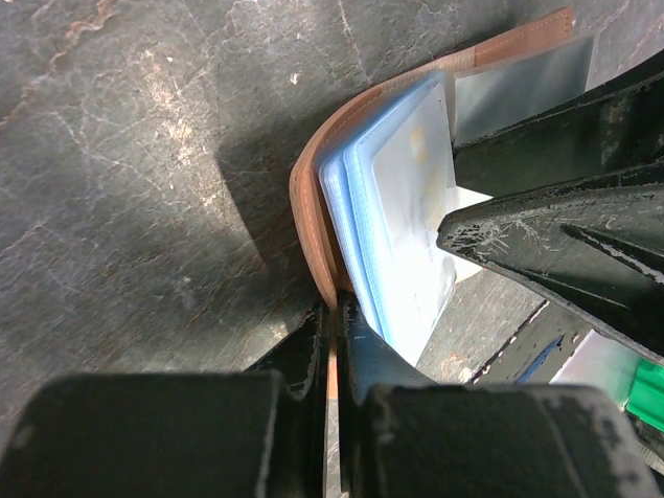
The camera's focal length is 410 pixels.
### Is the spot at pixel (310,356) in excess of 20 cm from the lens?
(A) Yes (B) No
B

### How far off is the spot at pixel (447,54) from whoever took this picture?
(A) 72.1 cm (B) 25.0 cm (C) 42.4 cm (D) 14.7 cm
D

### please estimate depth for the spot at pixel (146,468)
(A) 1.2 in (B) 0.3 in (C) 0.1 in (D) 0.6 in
A

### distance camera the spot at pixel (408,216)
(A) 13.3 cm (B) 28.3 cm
A

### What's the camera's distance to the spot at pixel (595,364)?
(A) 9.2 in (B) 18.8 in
B

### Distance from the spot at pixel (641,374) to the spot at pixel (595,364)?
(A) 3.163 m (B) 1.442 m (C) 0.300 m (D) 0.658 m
C

